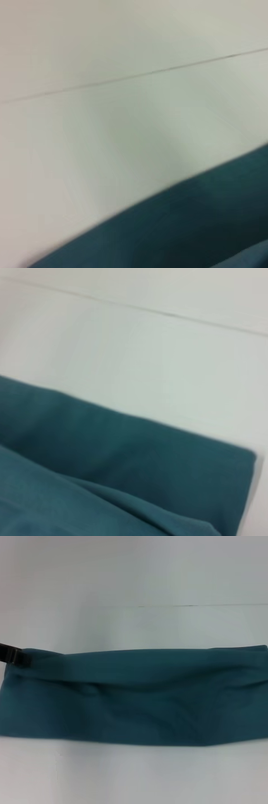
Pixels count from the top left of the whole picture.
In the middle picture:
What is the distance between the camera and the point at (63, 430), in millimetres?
I'd say 344 mm.
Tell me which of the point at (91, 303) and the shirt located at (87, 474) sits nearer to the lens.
The shirt located at (87, 474) is in front.
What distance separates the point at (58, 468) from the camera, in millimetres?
323 mm.
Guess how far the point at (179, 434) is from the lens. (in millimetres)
Approximately 325 mm.
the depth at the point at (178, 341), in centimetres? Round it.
The camera is 39 cm from the point at (178, 341).
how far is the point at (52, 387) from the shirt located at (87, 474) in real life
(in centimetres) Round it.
Close to 11 cm.
